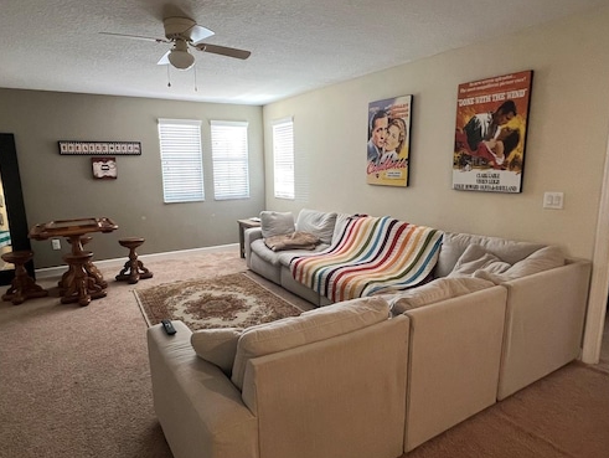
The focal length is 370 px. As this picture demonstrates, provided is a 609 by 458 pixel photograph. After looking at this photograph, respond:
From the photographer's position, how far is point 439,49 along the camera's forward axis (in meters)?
3.31

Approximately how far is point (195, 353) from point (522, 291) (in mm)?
1858

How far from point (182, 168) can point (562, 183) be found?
15.8 feet

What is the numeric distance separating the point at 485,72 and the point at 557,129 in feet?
2.50

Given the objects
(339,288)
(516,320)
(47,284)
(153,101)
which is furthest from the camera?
(153,101)

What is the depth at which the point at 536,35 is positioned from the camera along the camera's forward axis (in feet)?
9.10

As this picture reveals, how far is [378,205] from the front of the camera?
4299 mm

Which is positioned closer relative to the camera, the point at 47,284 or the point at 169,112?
the point at 47,284

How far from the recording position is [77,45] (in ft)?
9.46

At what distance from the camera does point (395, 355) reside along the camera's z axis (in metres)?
1.66

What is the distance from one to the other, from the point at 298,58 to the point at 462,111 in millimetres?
1556

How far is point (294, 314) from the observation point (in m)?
3.52

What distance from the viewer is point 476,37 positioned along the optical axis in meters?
3.03

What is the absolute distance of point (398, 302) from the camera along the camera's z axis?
184 centimetres

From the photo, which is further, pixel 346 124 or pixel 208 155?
pixel 208 155

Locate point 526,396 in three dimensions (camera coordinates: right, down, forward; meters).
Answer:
(1.37, 1.04, 2.33)

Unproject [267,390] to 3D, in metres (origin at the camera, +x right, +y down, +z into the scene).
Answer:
(-0.14, 0.58, 1.30)

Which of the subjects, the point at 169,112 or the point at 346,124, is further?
the point at 169,112

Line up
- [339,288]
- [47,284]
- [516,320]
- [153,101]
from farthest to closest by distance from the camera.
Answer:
[153,101] → [47,284] → [339,288] → [516,320]

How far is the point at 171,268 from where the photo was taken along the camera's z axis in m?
5.11

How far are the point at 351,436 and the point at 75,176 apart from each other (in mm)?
4955

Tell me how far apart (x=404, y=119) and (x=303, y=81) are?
1.42 meters

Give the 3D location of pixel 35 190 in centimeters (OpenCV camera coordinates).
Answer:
(-353, -50, 462)
